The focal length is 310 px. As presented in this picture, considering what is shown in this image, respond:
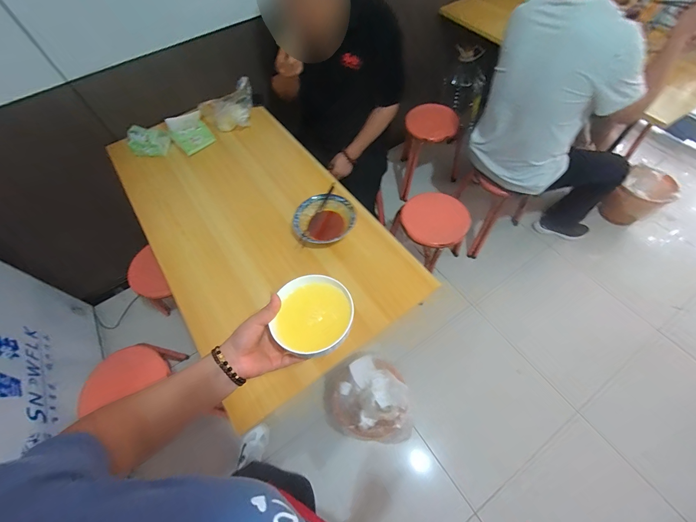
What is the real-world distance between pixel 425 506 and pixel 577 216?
1.473 m

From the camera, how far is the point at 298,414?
129.1 centimetres

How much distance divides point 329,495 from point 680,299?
1860 millimetres

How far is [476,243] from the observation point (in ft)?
5.055

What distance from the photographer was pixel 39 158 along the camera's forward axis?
110.7 centimetres

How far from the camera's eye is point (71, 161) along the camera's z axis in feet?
3.825

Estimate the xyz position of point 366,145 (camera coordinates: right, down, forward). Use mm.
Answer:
(78, -477, 1264)

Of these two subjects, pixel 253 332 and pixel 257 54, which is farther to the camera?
pixel 257 54

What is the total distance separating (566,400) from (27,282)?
7.503ft

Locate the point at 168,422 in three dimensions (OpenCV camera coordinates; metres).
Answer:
(-0.237, 0.214, 0.405)

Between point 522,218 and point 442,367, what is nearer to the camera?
point 442,367

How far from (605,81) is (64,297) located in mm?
2235

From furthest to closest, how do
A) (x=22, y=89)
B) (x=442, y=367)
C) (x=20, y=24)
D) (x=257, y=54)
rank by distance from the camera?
(x=442, y=367) → (x=257, y=54) → (x=22, y=89) → (x=20, y=24)

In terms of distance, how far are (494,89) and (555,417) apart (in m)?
1.337

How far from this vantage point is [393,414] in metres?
1.072

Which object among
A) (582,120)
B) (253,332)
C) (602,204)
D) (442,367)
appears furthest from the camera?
(602,204)

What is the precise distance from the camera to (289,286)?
0.487 meters

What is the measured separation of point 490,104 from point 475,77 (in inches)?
32.36

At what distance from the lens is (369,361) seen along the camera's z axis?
1.177 metres

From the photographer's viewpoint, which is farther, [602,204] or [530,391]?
[602,204]

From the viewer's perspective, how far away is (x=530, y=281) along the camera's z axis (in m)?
1.533

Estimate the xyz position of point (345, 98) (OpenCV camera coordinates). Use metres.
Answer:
(-0.010, -0.695, 1.309)

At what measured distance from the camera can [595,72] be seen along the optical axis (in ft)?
2.951
